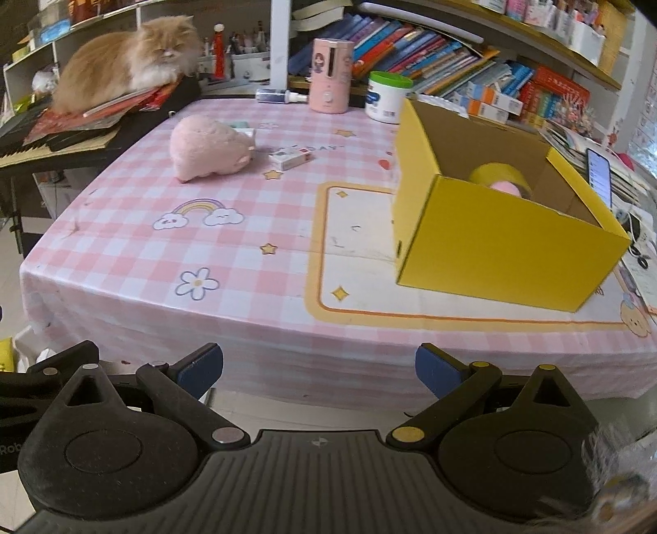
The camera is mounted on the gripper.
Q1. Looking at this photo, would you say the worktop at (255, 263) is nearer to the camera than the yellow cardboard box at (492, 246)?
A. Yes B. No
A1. B

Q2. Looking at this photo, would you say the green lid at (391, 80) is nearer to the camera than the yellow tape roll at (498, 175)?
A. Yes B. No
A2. B

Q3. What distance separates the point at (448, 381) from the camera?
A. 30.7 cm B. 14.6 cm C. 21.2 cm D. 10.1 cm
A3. D

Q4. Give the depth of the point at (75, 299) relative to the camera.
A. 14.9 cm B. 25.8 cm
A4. B

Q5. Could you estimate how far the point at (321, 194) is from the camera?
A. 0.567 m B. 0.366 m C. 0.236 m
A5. B

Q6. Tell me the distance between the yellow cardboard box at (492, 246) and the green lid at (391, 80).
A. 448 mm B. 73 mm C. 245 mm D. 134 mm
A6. A

